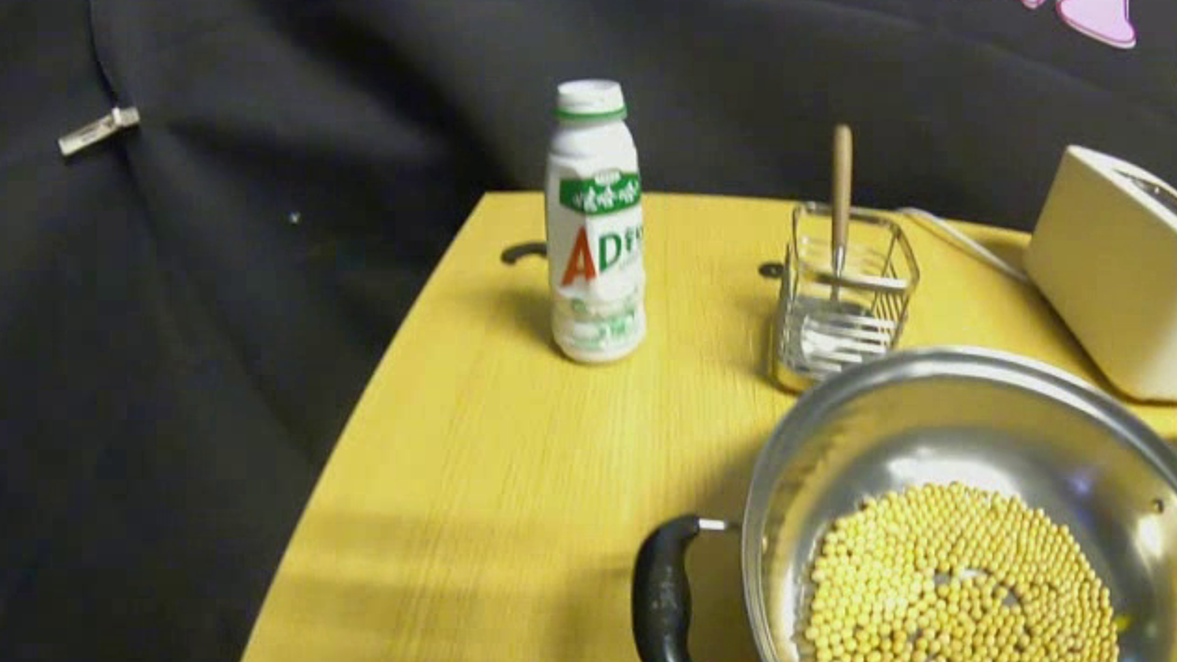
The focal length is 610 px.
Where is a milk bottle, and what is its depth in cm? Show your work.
Location: (595, 222)
Opposite edges: (547, 223), (644, 220)
Apparent span = √((644 − 547)² + (223 − 220)²) = 97 px
True span ≈ 5.4 cm
Depth = focal length × true span ÷ apparent span = 610 × 5.4 ÷ 97 = 34.0 cm
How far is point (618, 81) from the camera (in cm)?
54.3
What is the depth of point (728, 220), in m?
0.552
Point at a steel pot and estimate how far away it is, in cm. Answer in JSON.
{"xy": [903, 433], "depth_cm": 31.3}
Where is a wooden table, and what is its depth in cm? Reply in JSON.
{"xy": [474, 536], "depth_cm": 29.7}
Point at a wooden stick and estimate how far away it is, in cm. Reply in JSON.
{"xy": [842, 172], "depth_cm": 35.6}
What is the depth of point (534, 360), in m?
0.398
